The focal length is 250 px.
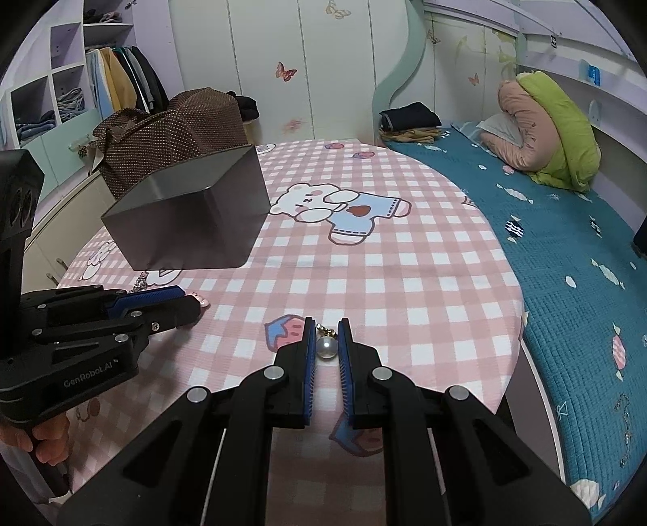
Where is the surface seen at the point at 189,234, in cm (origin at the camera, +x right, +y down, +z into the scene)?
(-9.9, -2.1, 16.5)

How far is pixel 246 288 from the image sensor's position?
16.7 centimetres

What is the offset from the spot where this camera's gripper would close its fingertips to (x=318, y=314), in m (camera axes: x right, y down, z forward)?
(-0.004, -0.007, 0.014)

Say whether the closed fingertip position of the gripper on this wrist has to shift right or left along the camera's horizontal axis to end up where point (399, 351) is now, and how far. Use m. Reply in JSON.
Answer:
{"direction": "right", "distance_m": 0.038}

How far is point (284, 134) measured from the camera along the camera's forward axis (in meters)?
1.373

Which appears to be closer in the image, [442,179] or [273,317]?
[273,317]

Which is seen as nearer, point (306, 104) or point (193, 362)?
point (193, 362)

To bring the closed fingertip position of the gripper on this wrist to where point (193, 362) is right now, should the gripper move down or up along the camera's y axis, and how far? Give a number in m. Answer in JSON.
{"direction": "down", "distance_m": 0.023}

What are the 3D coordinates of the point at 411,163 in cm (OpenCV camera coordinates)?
(11.3, -12.7, 28.7)

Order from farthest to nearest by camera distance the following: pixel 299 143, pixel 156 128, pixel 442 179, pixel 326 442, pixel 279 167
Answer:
pixel 156 128, pixel 299 143, pixel 279 167, pixel 442 179, pixel 326 442

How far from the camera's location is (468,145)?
111.1cm

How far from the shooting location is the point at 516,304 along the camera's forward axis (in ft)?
0.399

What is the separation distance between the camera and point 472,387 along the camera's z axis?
95mm

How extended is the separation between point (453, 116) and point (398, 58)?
1.746 ft

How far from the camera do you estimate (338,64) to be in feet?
3.573

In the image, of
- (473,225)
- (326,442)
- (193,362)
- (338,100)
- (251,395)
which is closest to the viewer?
(251,395)

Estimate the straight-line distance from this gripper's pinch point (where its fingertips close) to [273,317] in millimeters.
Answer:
36

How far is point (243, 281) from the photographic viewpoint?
173 millimetres

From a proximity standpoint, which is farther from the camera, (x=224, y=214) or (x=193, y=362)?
(x=224, y=214)

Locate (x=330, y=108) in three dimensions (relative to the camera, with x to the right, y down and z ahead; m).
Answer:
(0.043, -0.916, 1.279)

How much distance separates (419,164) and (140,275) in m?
0.344

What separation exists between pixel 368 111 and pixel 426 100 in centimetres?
39.3

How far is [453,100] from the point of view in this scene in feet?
3.937

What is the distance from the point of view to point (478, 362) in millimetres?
104

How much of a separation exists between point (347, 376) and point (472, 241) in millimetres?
151

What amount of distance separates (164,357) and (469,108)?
188.3 cm

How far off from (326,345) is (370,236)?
98mm
